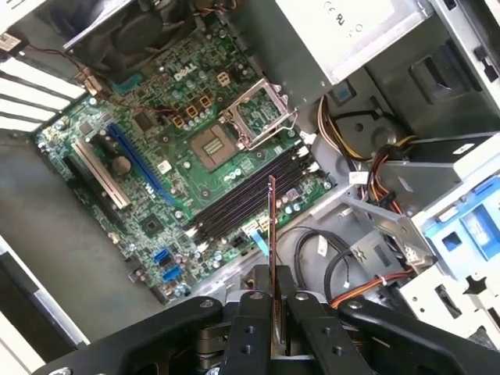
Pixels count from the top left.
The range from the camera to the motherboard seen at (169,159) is 14 inches.
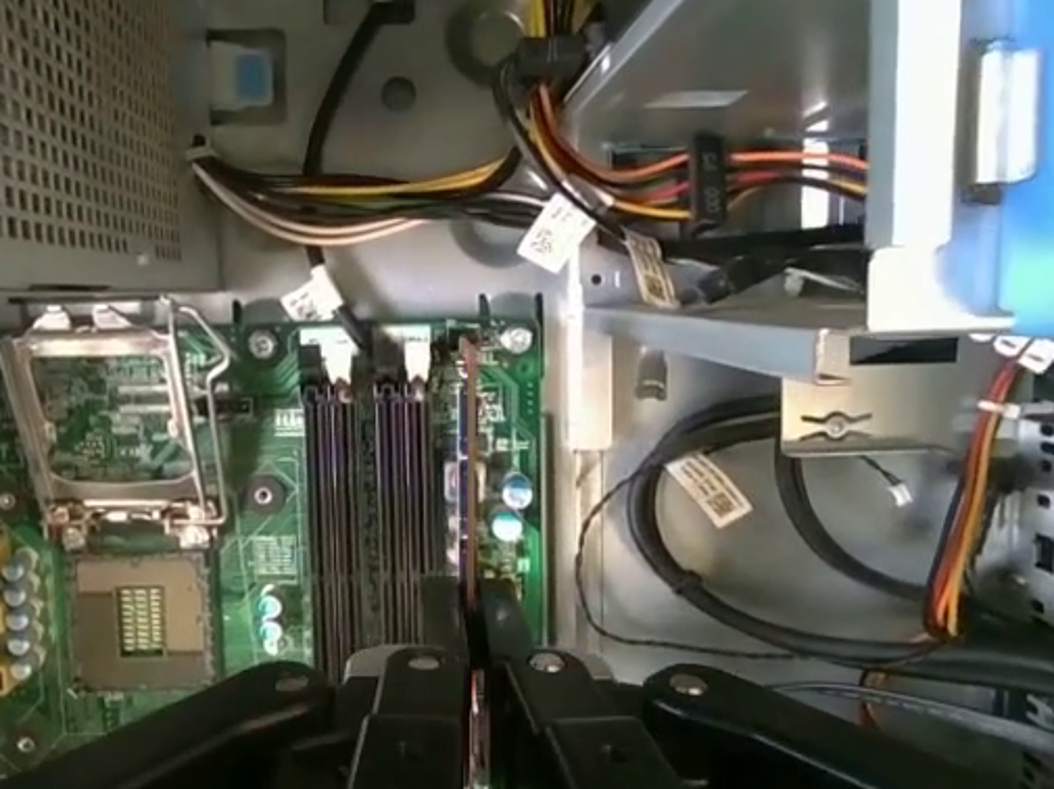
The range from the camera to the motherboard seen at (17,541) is 9 inches.
